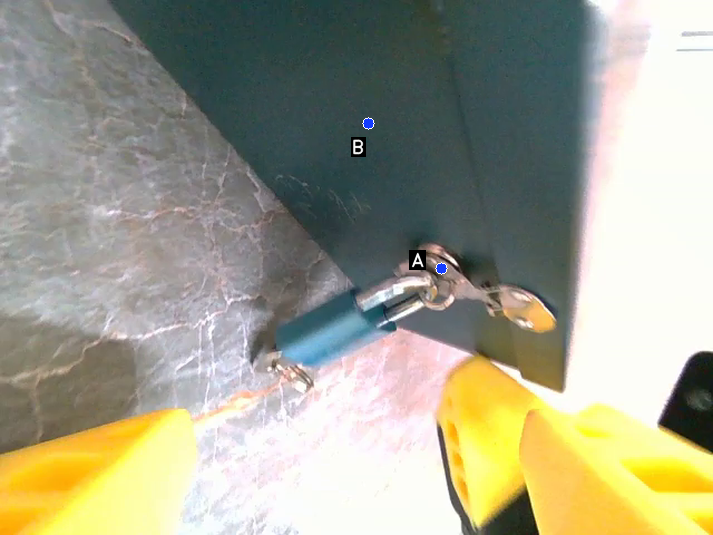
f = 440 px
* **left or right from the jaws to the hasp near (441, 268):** right
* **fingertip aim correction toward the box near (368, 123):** right by 0 cm, then up by 6 cm
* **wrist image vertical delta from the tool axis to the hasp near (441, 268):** up by 3 cm
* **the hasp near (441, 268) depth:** 10 cm
